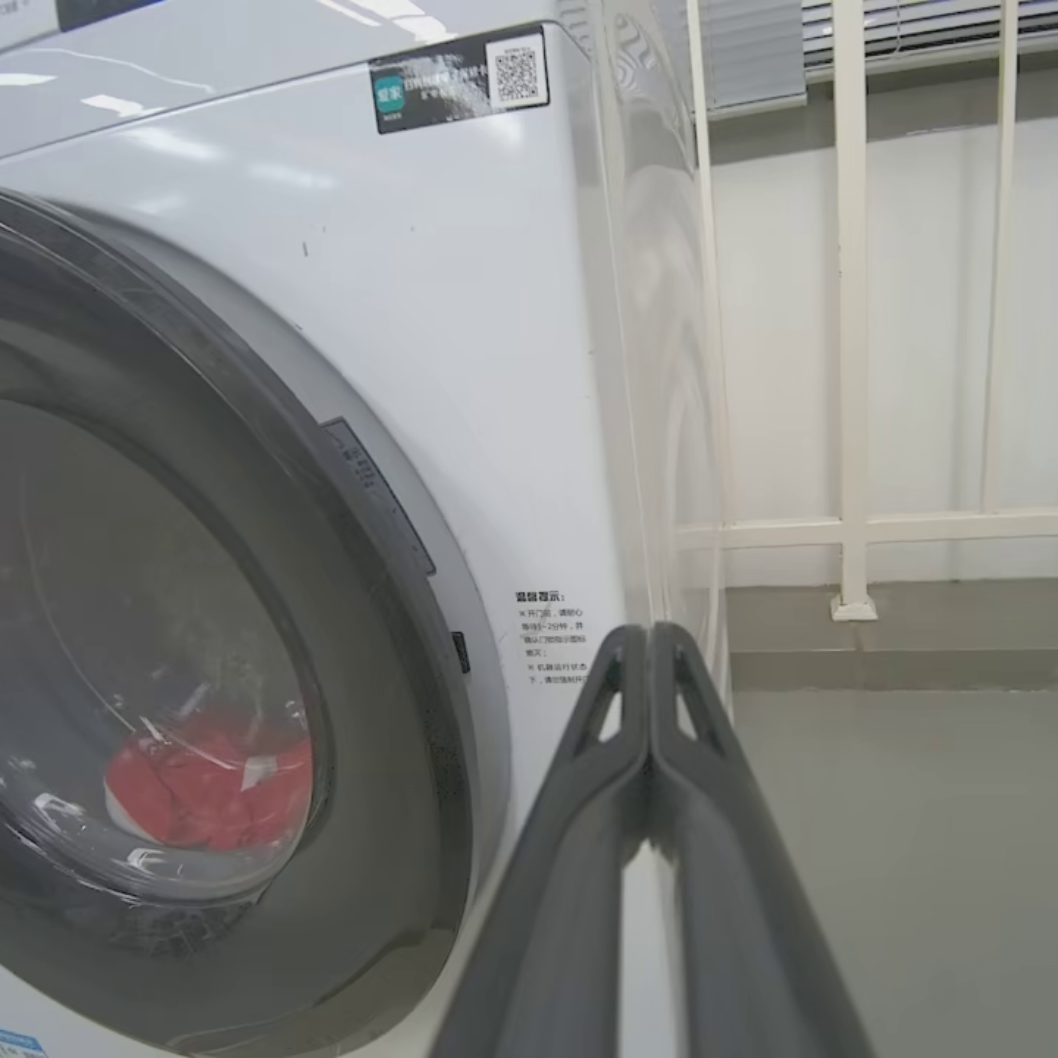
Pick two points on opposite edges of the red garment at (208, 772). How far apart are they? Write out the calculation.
Physical size: about 8.7 cm
Opposite edges: (203, 847), (213, 715)
Apparent size = sqrt((213 - 203)^2 + (847 - 715)^2) = 132 px
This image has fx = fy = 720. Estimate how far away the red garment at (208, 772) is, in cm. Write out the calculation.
Depth = focal length * physical size / apparent size = 720 * 8.7 / 132 = 47.5 cm
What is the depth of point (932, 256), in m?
1.139
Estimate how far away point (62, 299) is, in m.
0.257
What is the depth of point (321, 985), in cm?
37.0
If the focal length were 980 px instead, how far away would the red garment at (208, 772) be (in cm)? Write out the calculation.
Depth = focal length * physical size / apparent size = 980 * 8.7 / 132 = 64.6 cm
